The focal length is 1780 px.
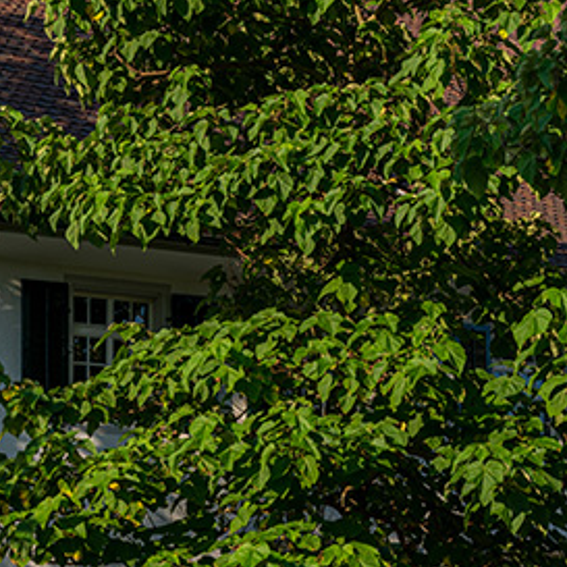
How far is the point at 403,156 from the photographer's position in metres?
12.4

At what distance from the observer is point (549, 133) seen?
8338mm

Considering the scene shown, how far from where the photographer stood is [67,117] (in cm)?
1864

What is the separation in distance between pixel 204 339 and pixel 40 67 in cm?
756

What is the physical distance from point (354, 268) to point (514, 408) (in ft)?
5.15

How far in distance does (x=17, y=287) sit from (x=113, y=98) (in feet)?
12.9

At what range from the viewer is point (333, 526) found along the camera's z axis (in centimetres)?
1259

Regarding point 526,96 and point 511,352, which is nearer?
point 526,96

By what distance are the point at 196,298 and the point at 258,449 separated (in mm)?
6742

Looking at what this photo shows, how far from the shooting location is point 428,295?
13766mm

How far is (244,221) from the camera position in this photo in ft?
47.3

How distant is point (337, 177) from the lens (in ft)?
40.5

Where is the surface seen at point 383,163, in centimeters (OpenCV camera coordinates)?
(70, -85, 1255)

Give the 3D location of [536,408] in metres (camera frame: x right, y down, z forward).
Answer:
(1.82, 0.90, 12.84)

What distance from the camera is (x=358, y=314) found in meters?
13.9

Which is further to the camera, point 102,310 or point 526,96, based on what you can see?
point 102,310

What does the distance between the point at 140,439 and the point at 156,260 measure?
520cm

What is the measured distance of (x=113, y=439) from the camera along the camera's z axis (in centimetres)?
1790

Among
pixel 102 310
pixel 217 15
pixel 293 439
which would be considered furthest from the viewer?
pixel 102 310

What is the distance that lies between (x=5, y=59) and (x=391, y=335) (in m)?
8.69

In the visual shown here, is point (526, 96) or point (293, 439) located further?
point (293, 439)

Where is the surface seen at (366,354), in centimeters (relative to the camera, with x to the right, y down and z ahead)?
(57, 48, 1217)

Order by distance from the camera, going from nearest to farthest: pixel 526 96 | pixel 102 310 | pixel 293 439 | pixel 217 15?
1. pixel 526 96
2. pixel 293 439
3. pixel 217 15
4. pixel 102 310
